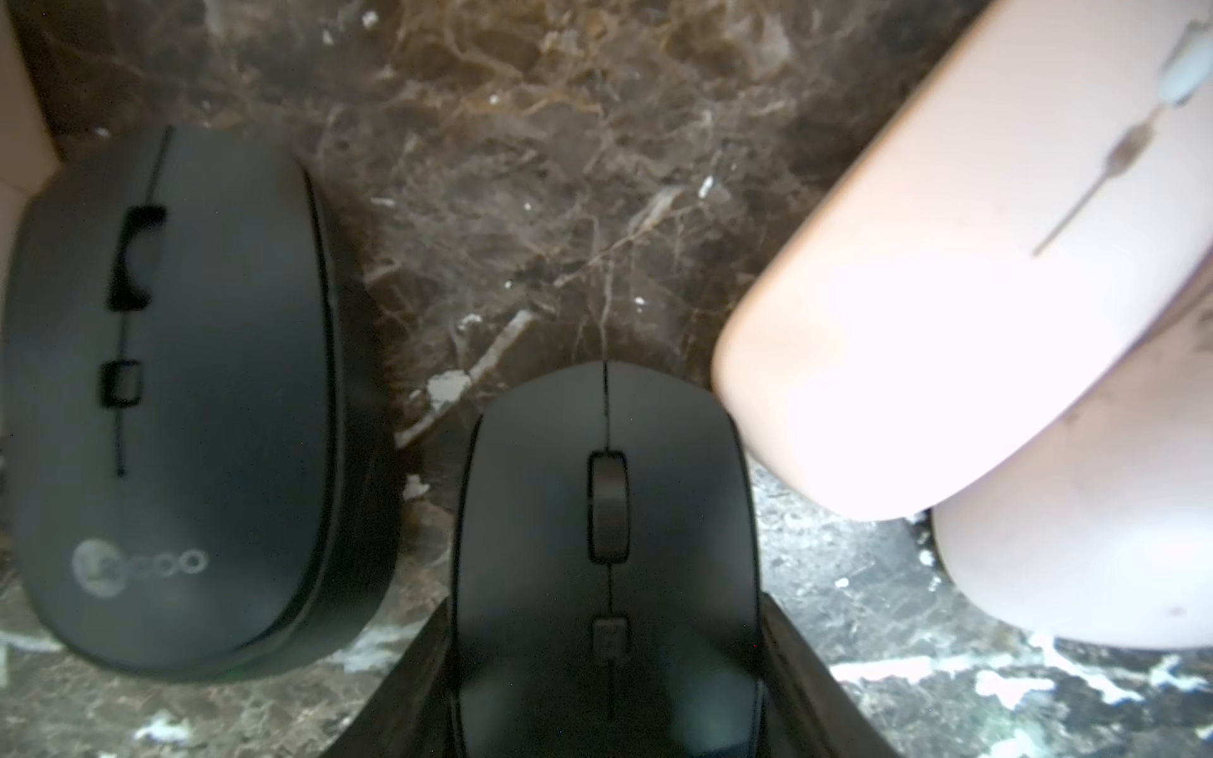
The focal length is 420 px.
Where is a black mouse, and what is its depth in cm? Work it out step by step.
Position in the image: (608, 638)
Endpoints: (454, 559), (756, 559)
Apparent span = 756 - 454 = 302 px
Real span: about 5.3 cm
Distance from the camera = focal length * real span / apparent span = 420 * 5.3 / 302 = 7.4 cm
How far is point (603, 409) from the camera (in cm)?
7.8
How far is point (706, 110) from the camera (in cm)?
8.7
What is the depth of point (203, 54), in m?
0.08
